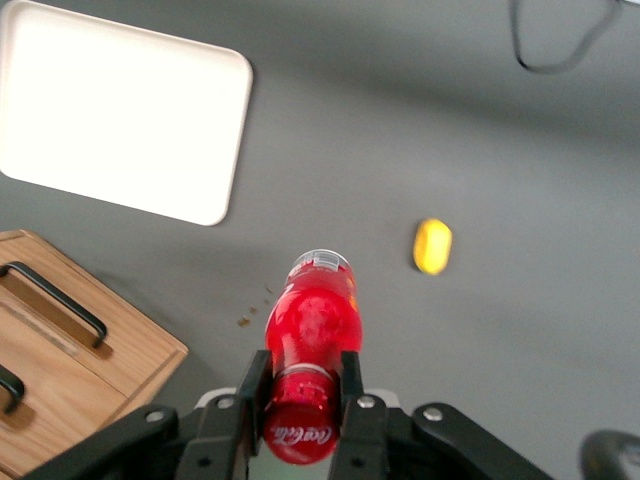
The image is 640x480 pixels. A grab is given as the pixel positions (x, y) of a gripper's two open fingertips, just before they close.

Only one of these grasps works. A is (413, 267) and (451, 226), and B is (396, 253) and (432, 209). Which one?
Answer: A

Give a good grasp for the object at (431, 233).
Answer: [[410, 242], [450, 247]]

